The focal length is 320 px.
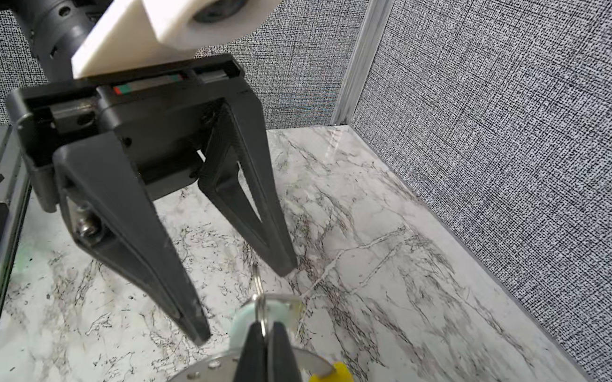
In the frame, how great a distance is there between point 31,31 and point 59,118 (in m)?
0.081

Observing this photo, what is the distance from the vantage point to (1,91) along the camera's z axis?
0.504m

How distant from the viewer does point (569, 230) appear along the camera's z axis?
53.5 cm

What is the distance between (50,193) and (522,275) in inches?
26.82

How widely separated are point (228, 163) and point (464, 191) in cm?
60.9

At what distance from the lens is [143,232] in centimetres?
11.1

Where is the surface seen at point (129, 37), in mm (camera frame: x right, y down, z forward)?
(-60, -49, 97)

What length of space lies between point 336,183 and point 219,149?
52.9cm

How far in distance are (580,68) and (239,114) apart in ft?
1.840

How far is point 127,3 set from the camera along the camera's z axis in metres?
0.079

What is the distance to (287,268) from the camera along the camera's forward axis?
0.151 metres

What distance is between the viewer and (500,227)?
0.619 m

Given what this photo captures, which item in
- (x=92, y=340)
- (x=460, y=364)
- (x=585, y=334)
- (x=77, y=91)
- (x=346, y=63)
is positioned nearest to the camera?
(x=77, y=91)

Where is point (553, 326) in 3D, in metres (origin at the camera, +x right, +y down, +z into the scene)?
(0.383, 0.196, 0.566)

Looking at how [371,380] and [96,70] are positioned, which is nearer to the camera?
[96,70]

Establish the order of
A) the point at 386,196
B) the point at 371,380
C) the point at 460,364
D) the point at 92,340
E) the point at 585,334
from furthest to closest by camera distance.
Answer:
the point at 386,196 > the point at 585,334 > the point at 460,364 > the point at 371,380 > the point at 92,340

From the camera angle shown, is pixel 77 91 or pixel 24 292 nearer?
pixel 77 91

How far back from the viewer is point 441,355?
18.38 inches

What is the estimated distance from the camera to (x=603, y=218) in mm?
502

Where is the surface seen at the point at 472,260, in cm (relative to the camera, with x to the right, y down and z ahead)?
(29.3, 11.3, 61.8)

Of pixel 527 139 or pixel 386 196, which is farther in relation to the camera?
pixel 386 196

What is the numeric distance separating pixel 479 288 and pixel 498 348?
0.306ft

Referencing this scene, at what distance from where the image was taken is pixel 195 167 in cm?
17.0
